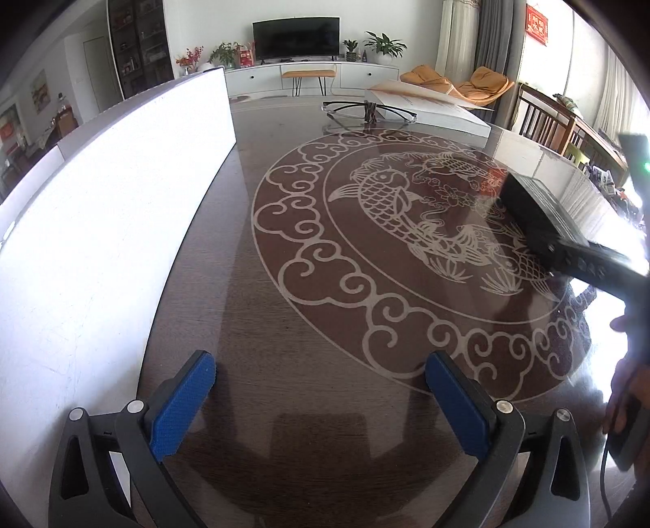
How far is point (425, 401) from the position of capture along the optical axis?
0.10 metres

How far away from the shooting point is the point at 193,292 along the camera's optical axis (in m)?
0.14

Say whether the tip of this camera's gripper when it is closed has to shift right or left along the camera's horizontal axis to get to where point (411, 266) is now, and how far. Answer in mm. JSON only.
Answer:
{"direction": "right", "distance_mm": 58}

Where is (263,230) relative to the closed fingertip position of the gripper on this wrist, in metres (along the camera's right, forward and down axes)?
(-0.037, 0.034, -0.069)

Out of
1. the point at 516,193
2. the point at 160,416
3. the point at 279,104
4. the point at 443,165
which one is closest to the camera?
the point at 160,416

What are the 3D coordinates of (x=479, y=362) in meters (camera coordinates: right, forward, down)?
(0.087, 0.109, 0.044)

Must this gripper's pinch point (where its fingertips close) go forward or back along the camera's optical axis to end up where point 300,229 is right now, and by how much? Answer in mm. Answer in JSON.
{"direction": "forward", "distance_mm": 34}

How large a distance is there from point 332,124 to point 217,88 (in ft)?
0.53

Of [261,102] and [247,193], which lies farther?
[261,102]

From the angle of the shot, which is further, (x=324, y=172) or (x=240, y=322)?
(x=324, y=172)

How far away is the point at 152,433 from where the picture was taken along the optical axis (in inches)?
2.08

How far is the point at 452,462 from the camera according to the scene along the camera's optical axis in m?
0.08

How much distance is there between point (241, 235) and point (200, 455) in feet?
0.45

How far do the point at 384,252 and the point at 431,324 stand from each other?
0.178 ft

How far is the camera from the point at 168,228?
140mm

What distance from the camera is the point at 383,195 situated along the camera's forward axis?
7.40 inches

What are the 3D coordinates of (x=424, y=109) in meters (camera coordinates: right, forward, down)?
(0.165, 0.296, -0.268)

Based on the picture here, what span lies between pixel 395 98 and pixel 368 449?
45.4cm

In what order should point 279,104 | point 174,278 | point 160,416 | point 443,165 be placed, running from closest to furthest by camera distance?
point 160,416, point 174,278, point 443,165, point 279,104

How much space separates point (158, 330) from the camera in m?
0.12

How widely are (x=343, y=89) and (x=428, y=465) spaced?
2.86 metres

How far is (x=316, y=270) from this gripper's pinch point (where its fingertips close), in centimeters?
4.4

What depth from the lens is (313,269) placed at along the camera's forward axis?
14.5cm

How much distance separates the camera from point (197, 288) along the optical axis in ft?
0.46

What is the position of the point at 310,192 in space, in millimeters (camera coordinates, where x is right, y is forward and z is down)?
(-5, 189, -70)

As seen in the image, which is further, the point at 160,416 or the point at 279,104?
the point at 279,104

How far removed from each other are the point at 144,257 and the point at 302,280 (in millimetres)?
93
